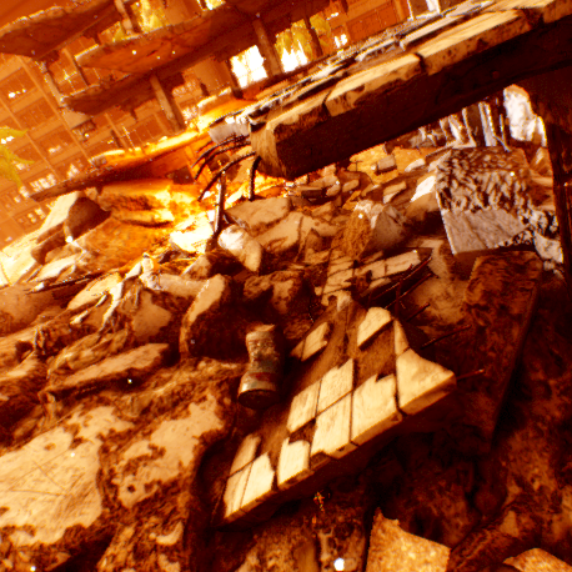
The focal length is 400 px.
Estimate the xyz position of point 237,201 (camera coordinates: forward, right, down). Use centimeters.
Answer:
(1301, -151, -275)

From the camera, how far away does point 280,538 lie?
169 inches

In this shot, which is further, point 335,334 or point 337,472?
point 335,334

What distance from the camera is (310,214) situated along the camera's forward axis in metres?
10.4

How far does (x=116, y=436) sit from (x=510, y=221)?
19.2ft

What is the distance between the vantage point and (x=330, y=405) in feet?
13.0

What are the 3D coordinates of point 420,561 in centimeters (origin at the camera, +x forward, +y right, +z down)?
(385, 130, 264)

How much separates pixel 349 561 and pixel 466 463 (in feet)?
4.95

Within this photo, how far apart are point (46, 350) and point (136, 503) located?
16.5 ft

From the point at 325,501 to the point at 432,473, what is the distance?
120cm

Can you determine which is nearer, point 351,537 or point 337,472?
point 337,472

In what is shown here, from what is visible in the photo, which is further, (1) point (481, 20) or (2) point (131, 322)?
(2) point (131, 322)

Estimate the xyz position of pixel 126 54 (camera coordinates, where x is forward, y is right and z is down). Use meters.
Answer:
(13.58, -5.31, -7.82)

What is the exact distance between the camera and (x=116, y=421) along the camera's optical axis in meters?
5.67

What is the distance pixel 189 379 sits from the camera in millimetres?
5956

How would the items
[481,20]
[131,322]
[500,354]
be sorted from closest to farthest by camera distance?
[481,20] < [500,354] < [131,322]

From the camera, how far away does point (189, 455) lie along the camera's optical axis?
508 centimetres

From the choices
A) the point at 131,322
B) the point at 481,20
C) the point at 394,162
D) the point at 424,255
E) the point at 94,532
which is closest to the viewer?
the point at 481,20

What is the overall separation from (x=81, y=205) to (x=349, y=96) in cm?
1826

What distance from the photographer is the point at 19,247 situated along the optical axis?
4757cm

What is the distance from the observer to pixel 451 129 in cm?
1047

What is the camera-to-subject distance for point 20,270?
42801mm

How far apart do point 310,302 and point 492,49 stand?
207 inches
